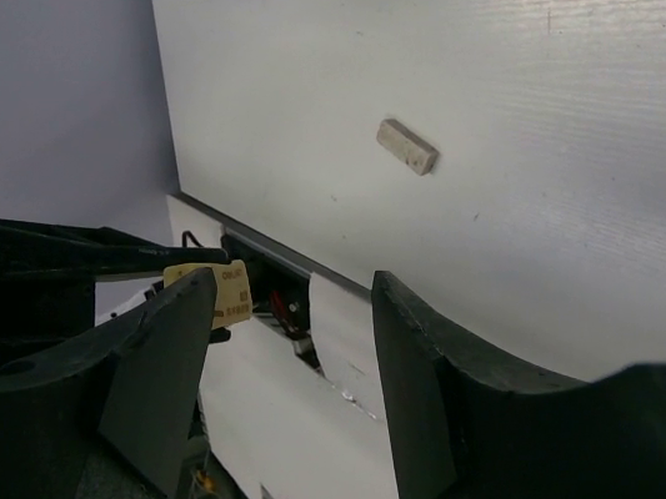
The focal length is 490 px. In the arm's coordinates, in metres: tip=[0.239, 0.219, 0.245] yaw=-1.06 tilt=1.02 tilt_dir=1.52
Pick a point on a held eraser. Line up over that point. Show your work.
Held eraser: at (224, 290)
Where the gripper would land: (630, 160)
Error right in the picture ≈ -0.022 m
Error up in the picture ≈ -0.010 m
Picture right, in the arm's axes = (cos(yaw), sin(yaw)) = (cos(-1.06), sin(-1.06)) = (0.489, -0.872)
Picture up, in the arm's axes = (-sin(yaw), cos(yaw)) = (0.872, 0.489)
Move = error right * picture right + error up * picture up = -0.022 * (0.489, -0.872) + (-0.010) * (0.872, 0.489) = (-0.019, 0.014) m
New position = tip + move = (0.239, 0.219) + (-0.019, 0.014) = (0.220, 0.233) m
Length of the move = sqrt((-0.019)^2 + 0.014^2) = 0.024 m
Lined up before moving (within 0.02 m)? 0.024 >= 0.02, so no
